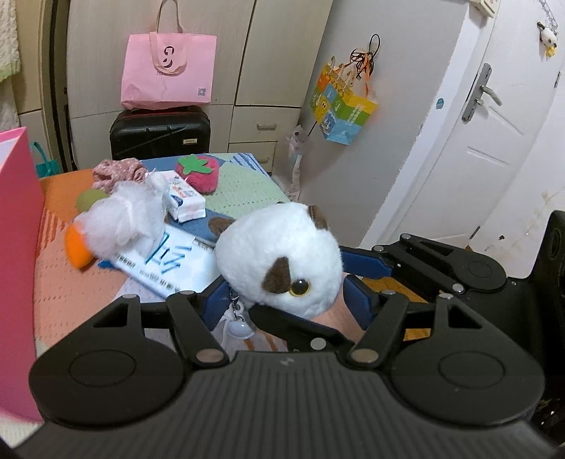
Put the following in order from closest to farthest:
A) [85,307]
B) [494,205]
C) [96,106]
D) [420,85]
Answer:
[85,307]
[420,85]
[96,106]
[494,205]

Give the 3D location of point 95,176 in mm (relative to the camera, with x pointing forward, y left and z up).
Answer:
(262, 234, 51)

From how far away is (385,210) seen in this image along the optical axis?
864 millimetres

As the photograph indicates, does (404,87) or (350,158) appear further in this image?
(350,158)

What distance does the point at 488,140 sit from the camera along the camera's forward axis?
782 millimetres

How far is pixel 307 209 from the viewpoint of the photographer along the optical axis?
0.510 ft

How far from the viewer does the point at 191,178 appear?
31.6 centimetres

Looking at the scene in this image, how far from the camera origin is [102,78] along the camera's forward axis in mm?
681

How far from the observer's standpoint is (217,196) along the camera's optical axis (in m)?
0.341

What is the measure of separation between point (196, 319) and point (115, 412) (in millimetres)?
49

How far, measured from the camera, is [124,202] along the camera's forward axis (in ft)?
0.636

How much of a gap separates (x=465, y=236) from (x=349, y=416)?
1.654 meters

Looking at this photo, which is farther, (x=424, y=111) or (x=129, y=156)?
(x=129, y=156)

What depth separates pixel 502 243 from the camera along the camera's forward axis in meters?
1.180

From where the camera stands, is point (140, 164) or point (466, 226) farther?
point (466, 226)

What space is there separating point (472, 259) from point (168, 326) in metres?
0.183

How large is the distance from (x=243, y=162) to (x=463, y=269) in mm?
363

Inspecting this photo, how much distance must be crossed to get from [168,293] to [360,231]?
84.5 centimetres

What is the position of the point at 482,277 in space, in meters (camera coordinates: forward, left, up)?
(0.128, -0.124, -0.038)

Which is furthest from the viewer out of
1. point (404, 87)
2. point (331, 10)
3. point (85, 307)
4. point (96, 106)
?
point (331, 10)

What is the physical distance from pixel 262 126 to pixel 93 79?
79.0cm

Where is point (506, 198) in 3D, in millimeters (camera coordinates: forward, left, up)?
(1127, -1288, 113)

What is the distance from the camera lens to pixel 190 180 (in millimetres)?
316
